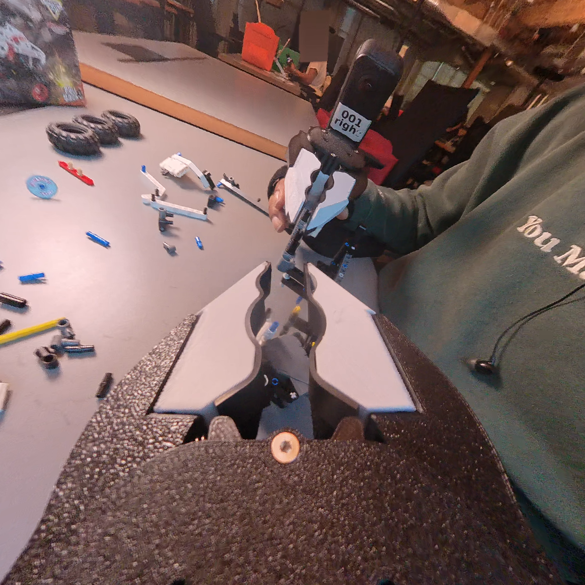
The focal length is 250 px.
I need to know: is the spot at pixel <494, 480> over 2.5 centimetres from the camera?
Yes.
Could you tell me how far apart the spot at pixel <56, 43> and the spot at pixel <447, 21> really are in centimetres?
~691.2 centimetres.
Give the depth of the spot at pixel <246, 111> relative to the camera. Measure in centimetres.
~71.7 centimetres.
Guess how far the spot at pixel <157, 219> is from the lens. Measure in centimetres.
~30.9 centimetres.
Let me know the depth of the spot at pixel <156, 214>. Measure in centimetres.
~31.4 centimetres.
